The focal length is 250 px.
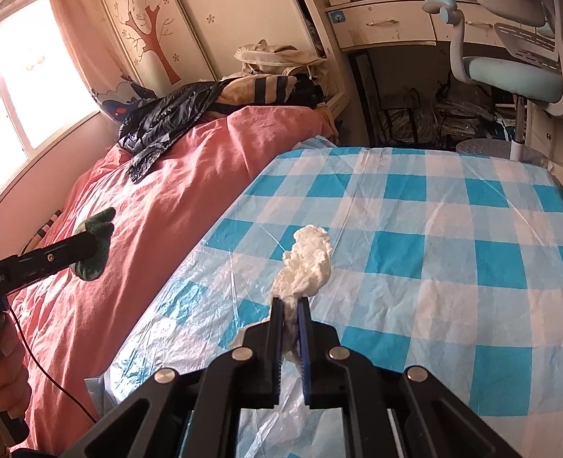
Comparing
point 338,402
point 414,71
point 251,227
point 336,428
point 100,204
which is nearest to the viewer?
point 338,402

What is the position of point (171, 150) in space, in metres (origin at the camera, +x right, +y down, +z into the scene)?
(-0.284, -0.206, 0.582)

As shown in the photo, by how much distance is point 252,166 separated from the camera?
1.528 feet

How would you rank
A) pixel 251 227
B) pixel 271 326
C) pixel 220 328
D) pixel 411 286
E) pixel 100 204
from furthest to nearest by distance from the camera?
pixel 100 204 > pixel 251 227 > pixel 220 328 > pixel 411 286 > pixel 271 326

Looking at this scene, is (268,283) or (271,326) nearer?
(271,326)

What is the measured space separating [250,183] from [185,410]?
41.9cm

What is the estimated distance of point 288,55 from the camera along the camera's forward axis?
0.765m

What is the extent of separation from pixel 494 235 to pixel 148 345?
0.396 metres

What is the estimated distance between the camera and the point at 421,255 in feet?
0.684

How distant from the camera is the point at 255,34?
0.881m

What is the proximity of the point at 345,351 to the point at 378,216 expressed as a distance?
0.718 feet

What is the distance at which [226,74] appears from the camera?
43.36 inches

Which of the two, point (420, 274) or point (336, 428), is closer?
point (336, 428)

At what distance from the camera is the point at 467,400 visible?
0.101 metres

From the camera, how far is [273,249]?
289 mm

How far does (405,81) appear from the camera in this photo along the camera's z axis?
1.168m

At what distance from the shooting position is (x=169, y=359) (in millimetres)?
213

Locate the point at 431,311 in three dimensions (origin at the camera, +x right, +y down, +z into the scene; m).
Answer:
(0.120, 0.064, 0.166)

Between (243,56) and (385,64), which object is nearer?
(243,56)

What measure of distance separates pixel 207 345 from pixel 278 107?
1.849 ft

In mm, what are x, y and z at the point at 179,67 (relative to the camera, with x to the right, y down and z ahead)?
(-592, -942, 1134)

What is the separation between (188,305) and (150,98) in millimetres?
1414

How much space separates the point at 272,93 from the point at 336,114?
10.62 inches
